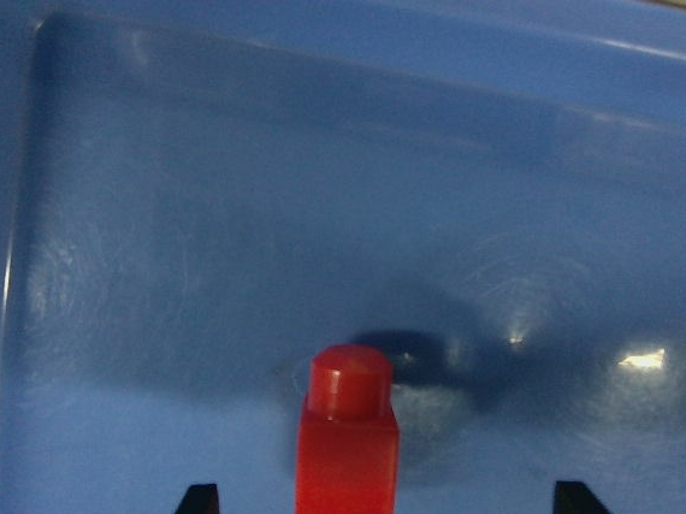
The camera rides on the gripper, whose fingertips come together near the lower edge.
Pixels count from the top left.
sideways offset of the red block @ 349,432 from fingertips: Left 0.4 inches
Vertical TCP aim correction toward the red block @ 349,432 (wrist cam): Up
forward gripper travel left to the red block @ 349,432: 0.3 inches
